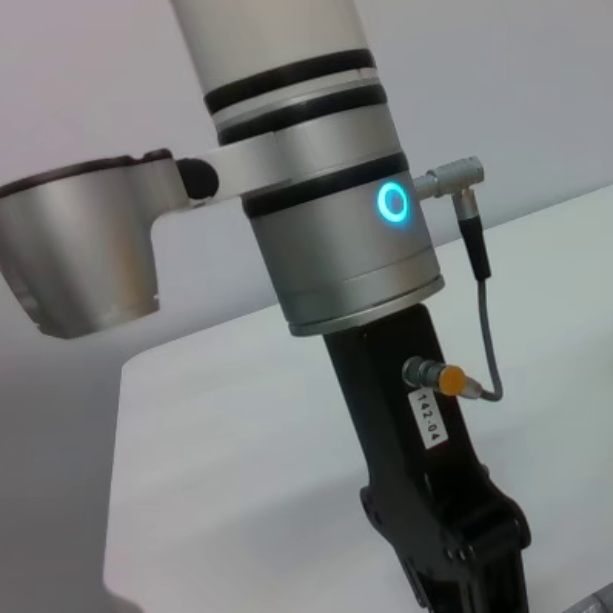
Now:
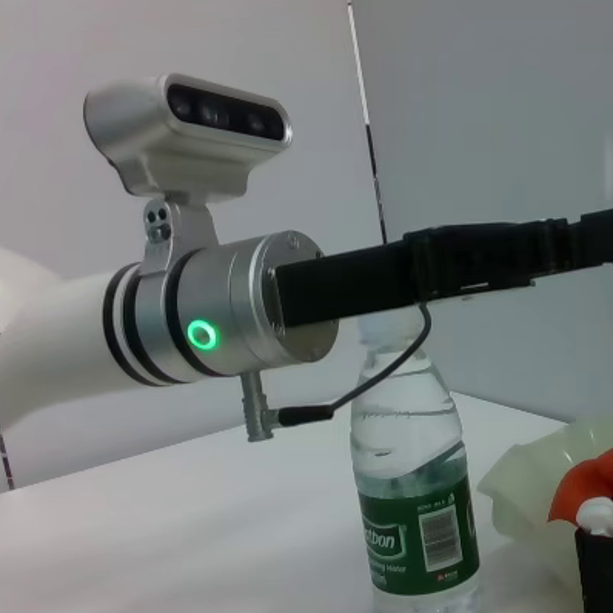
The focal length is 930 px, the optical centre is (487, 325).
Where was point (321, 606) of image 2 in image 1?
[598, 409]
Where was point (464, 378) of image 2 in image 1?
out of view
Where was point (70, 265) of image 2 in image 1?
hidden
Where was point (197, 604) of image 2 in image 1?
[483, 403]
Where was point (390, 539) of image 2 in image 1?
out of view
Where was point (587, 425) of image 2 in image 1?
out of view
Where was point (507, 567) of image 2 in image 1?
out of view
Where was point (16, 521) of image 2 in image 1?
hidden
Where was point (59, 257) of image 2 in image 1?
hidden
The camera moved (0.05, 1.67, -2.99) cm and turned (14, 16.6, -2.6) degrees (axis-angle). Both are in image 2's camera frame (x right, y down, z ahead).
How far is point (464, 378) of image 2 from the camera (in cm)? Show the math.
Match in image 1: out of view, so can't triangulate
Depth ≈ 98.1 cm
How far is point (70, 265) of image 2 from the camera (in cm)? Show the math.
Match in image 1: hidden, so can't triangulate
Depth ≈ 88.4 cm
